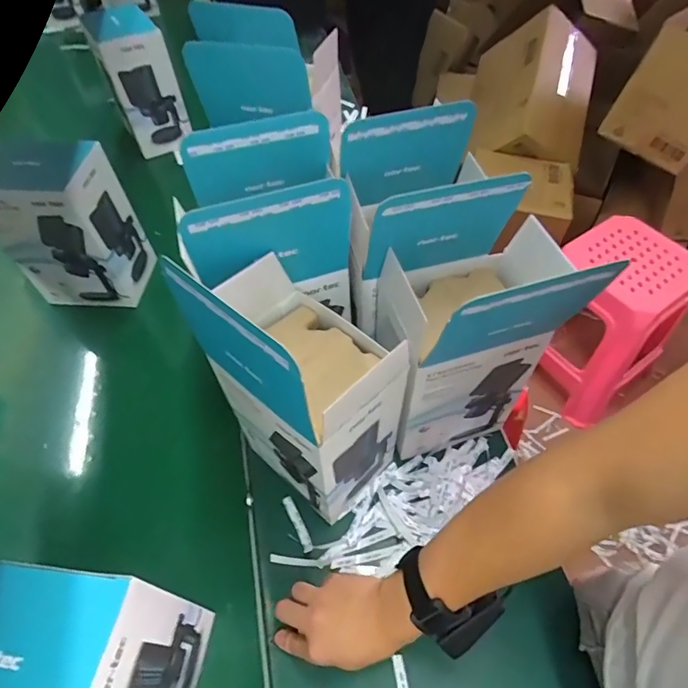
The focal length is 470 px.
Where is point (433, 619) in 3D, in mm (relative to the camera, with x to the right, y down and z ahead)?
(78, 236, 403)

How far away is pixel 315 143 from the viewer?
480 millimetres

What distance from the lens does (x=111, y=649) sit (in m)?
0.34

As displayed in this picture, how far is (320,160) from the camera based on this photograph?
497mm

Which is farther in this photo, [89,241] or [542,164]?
[542,164]

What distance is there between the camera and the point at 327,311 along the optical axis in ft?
1.60

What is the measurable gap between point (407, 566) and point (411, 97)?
2249 mm

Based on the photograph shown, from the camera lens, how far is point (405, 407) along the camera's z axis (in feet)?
1.65

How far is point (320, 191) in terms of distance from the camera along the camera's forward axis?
391 millimetres

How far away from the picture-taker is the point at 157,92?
37.21 inches

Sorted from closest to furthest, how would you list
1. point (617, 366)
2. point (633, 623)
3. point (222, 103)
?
point (633, 623) → point (222, 103) → point (617, 366)

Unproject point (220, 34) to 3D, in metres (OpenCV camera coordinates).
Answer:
(-0.165, -0.414, 0.636)

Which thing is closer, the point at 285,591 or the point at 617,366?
the point at 285,591

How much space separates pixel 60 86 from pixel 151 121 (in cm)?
85.9

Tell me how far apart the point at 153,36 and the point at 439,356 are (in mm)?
871

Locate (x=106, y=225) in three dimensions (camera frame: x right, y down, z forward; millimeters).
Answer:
(-345, -173, 704)

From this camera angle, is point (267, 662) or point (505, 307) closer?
point (505, 307)

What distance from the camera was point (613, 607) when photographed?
46.3 centimetres

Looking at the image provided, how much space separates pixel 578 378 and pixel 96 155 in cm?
132.3

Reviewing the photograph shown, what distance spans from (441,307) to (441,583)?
0.953 feet

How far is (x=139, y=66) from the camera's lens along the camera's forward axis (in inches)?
35.52

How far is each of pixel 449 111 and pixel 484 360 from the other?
9.86 inches

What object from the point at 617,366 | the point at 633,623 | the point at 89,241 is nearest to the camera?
the point at 633,623
